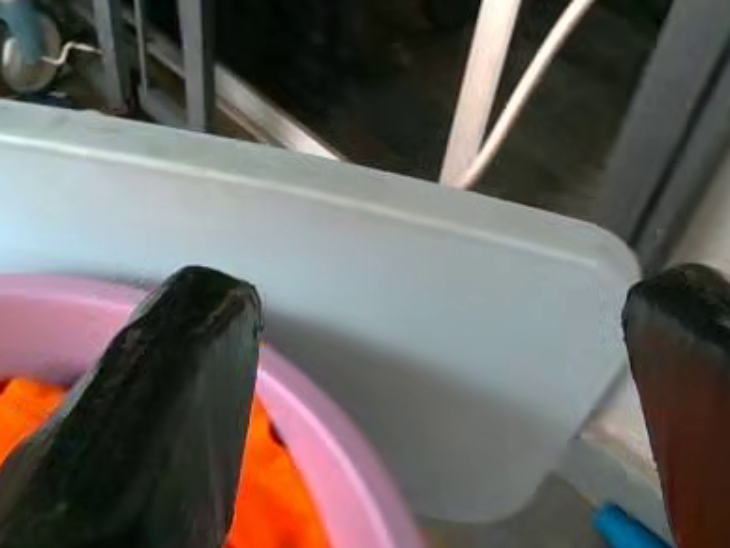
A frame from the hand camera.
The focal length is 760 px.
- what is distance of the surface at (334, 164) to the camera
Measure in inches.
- ~12.6 in
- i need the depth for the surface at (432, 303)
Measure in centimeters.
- ~32.2 cm
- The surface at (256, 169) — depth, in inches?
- ~12.3 in
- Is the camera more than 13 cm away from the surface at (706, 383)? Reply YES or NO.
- NO
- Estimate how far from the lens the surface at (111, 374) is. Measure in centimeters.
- ~7.2 cm
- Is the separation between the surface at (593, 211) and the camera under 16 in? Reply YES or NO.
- NO
